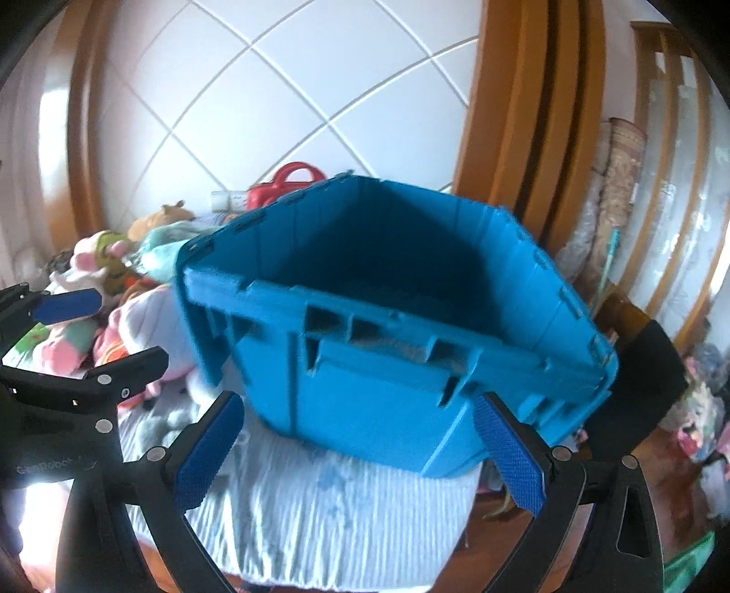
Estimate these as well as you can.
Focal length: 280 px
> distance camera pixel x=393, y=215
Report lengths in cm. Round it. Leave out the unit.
68
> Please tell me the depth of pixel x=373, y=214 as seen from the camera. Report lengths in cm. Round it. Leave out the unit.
69
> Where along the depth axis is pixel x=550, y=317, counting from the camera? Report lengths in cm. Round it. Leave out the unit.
28
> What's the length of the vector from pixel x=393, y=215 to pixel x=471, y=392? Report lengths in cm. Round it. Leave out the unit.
56
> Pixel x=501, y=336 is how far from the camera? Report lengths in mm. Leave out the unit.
403
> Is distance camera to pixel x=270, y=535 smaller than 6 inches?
no
